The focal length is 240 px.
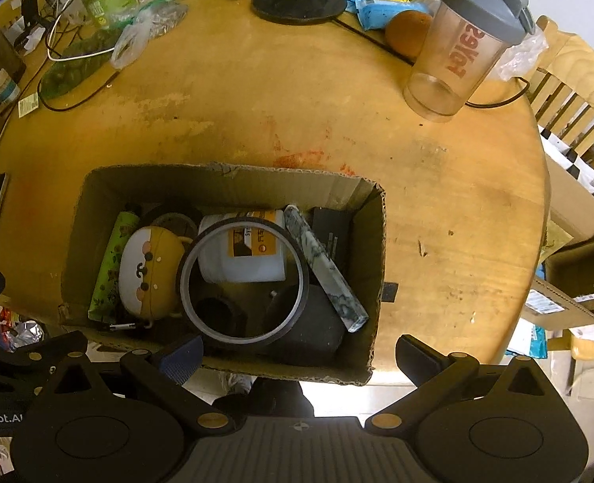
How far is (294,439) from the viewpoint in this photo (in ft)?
0.147

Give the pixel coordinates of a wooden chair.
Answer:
(580, 84)

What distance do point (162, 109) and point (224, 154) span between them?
128 millimetres

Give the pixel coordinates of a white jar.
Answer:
(240, 254)

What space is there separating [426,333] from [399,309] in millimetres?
38

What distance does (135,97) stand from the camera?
0.808 feet

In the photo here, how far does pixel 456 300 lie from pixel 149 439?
0.837 ft

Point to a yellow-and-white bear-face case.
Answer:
[145, 270]

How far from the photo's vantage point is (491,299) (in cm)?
20.3

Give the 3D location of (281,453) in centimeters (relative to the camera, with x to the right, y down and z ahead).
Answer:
(-0.4, 4.9, 4.1)

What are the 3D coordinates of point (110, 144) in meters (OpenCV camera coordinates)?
(-0.233, -0.125, 0.221)

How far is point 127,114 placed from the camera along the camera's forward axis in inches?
9.29

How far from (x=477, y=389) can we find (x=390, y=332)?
0.127m

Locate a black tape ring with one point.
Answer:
[244,282]

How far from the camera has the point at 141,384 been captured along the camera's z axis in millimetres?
60

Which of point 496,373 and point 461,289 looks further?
point 461,289

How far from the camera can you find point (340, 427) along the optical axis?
48mm

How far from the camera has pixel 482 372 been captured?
6.6cm

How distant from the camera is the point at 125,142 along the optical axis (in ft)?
0.731

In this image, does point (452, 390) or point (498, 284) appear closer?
point (452, 390)

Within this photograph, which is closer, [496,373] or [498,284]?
[496,373]

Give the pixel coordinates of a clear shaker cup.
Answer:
(457, 57)

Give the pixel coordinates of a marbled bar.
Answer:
[324, 266]
